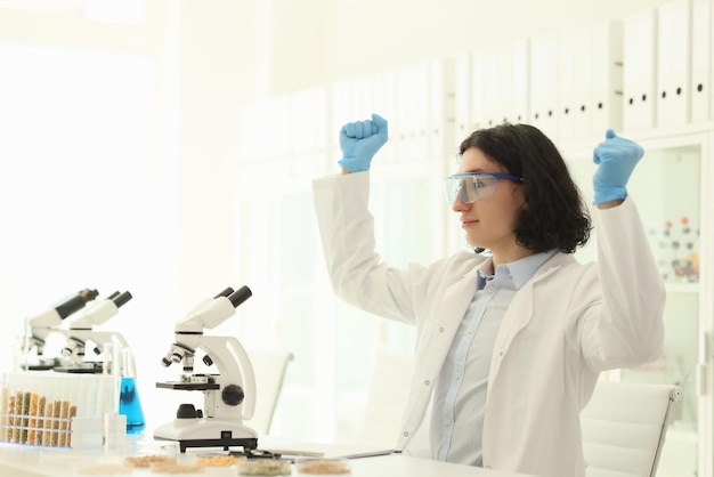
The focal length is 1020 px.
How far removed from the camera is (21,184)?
5.26 m

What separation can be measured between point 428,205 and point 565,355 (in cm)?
194

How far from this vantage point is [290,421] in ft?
15.5

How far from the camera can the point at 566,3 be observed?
425cm

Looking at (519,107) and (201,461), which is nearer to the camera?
(201,461)

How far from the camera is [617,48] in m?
3.24

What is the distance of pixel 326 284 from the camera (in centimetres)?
448

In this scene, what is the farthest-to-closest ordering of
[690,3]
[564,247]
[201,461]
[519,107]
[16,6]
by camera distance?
[16,6], [519,107], [690,3], [564,247], [201,461]

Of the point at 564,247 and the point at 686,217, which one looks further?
the point at 686,217

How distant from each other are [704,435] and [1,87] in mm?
3889

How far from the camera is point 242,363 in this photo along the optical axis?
2.21 meters

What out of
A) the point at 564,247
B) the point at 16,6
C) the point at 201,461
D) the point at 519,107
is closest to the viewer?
the point at 201,461

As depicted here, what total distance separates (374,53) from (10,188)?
78.6 inches

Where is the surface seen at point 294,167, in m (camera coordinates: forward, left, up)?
(4.66, 0.28, 0.33)

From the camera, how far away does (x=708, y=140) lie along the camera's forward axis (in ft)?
9.61

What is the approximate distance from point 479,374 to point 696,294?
1.15m

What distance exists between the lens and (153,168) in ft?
18.1

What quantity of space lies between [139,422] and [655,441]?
3.85ft

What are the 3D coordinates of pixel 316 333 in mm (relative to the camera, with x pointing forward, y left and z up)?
(4516, 179, -421)

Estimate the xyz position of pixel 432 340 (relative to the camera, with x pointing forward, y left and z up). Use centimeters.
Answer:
(222, -17, -22)

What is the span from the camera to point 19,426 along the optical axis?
7.18 feet

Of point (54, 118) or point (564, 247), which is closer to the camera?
point (564, 247)

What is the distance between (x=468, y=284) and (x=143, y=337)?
348cm
